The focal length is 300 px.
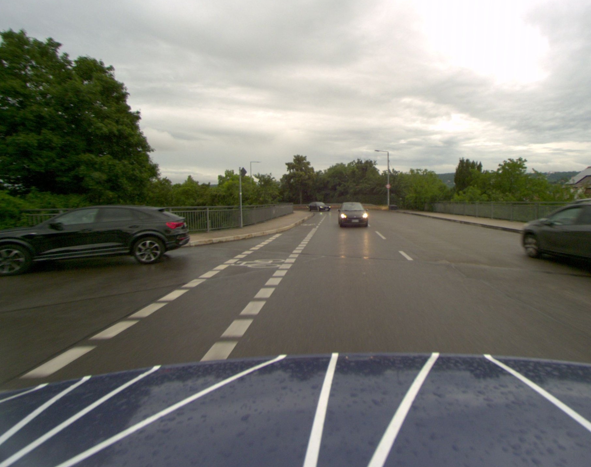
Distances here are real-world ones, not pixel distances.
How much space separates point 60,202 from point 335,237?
1110 cm

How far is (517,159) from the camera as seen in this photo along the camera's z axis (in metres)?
28.5

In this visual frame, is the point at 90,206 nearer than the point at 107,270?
No

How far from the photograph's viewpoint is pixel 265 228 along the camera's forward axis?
56.1 ft

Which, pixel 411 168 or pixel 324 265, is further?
pixel 411 168

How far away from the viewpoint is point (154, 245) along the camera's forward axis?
8393mm

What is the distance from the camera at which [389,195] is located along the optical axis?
142ft

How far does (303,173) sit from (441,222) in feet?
126

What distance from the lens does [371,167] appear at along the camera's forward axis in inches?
1947

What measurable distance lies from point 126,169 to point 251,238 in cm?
609

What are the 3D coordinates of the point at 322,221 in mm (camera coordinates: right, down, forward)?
(2377, -963, 23403)

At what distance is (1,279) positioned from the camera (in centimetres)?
776

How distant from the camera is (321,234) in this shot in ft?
48.4

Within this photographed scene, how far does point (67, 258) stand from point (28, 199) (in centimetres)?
919

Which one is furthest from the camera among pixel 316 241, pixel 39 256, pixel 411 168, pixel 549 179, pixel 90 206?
pixel 411 168

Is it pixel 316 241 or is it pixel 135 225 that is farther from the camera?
pixel 316 241

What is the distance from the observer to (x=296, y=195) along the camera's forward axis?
209 ft

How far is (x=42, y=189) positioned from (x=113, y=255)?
9418 millimetres

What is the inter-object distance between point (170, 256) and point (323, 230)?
877 cm

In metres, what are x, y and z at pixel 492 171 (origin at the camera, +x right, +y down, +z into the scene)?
(20.99, -6.47, 28.42)

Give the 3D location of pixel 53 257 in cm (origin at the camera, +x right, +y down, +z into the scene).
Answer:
(-552, 50, 788)

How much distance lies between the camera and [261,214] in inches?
801

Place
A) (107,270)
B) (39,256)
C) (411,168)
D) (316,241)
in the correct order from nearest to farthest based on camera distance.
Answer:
(39,256)
(107,270)
(316,241)
(411,168)
